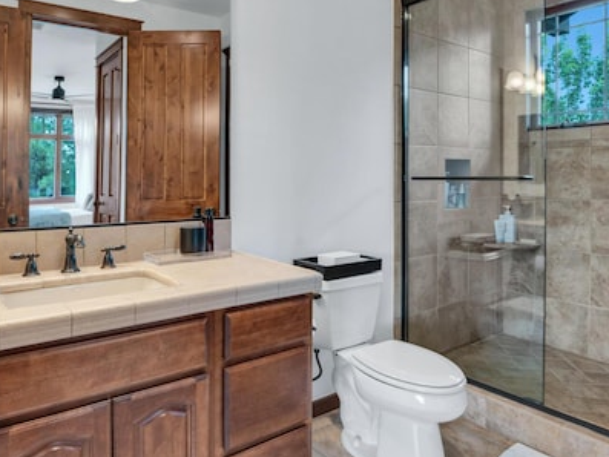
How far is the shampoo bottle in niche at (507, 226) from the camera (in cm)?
267.6
